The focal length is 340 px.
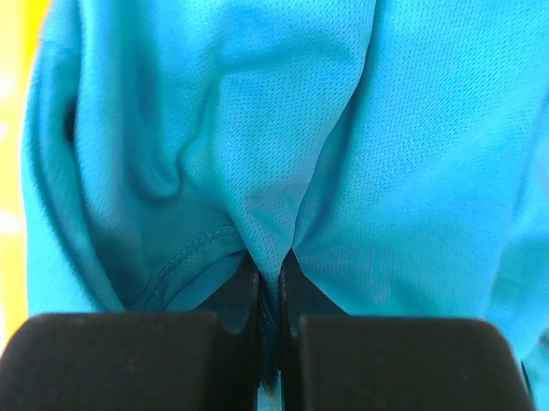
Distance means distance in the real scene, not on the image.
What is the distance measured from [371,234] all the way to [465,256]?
0.041m

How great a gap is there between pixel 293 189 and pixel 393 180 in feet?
0.121

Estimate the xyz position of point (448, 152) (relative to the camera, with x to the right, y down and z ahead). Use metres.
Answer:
(0.062, -0.020, 0.120)

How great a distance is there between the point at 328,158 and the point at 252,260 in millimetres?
46

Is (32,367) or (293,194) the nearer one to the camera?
(32,367)

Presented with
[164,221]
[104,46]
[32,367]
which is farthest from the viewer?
[164,221]

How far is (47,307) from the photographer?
99 mm

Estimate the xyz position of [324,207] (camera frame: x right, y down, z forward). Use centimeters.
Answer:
(1.8, -0.1, 12.5)

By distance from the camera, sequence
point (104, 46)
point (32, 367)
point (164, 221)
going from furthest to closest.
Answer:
point (164, 221), point (104, 46), point (32, 367)

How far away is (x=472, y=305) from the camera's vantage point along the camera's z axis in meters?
0.140

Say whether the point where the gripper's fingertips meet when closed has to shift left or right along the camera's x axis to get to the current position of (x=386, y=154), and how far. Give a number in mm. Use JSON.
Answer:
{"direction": "right", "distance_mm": 40}

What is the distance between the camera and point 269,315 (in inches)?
3.84

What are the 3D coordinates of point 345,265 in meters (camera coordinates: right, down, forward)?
(0.028, 0.022, 0.132)

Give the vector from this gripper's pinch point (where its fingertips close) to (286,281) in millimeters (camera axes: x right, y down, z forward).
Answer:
(5, 2, -49)

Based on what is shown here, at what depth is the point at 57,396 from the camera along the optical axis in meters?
0.029

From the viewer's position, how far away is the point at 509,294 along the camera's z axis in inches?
5.96

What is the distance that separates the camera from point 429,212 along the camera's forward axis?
0.128 metres

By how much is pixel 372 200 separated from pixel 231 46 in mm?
70

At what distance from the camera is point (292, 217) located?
0.116 metres

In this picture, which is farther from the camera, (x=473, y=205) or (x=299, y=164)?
(x=473, y=205)

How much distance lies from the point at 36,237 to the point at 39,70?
0.047 m

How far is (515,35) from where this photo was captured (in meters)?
0.107

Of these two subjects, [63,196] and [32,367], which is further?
[63,196]

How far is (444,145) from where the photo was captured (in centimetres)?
11.8

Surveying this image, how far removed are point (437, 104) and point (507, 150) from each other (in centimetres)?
3.5

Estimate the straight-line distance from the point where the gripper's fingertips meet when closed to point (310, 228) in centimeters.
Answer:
2.8
